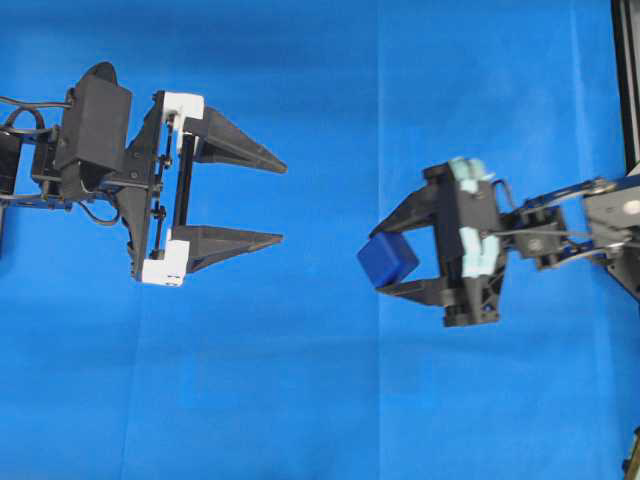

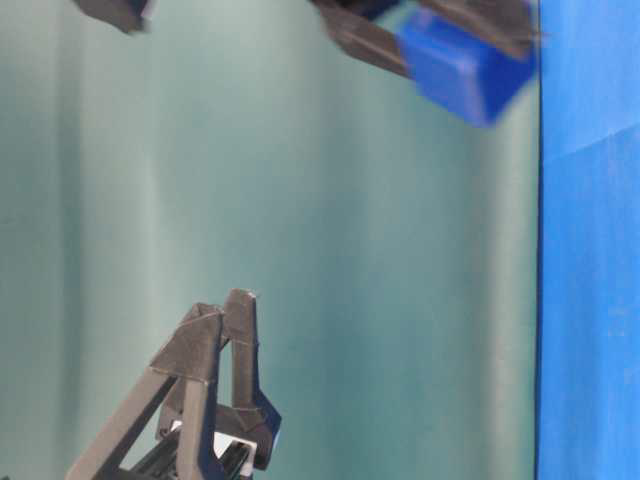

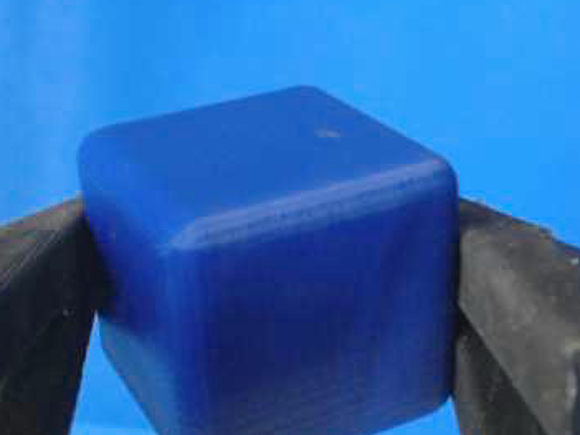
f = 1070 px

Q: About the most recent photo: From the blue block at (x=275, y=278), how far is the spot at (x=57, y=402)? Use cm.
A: Roughly 3.4 centimeters in a straight line.
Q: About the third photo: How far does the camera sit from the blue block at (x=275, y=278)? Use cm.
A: It's 12.3 centimeters away.
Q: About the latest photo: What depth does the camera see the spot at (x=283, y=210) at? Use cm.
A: Around 12.2 centimeters.
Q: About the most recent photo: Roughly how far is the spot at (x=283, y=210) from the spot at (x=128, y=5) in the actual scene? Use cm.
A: About 24.3 centimeters.
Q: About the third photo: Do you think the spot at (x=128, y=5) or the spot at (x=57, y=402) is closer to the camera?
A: The closer one is the spot at (x=57, y=402).
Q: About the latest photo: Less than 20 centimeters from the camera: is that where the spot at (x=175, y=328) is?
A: yes
